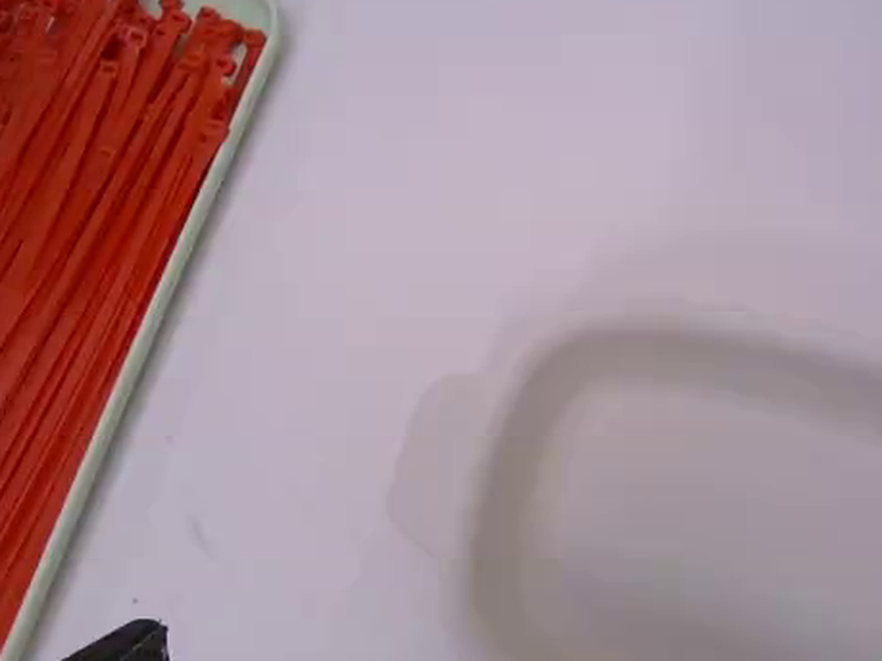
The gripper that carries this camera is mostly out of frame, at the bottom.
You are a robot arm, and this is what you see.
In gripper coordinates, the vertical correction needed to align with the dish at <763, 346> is 4.3 cm down.
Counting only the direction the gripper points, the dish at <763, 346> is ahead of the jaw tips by 20.0 cm.
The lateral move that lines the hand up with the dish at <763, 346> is 8.8 cm right.
